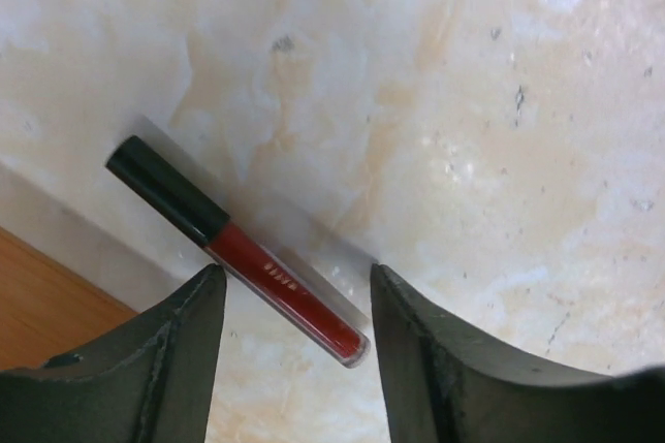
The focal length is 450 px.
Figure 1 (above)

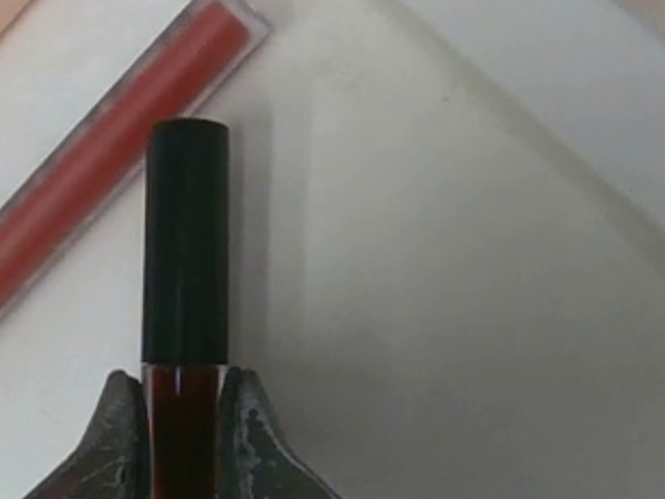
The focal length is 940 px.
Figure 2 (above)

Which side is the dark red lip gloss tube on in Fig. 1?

left

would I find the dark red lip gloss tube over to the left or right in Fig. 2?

left

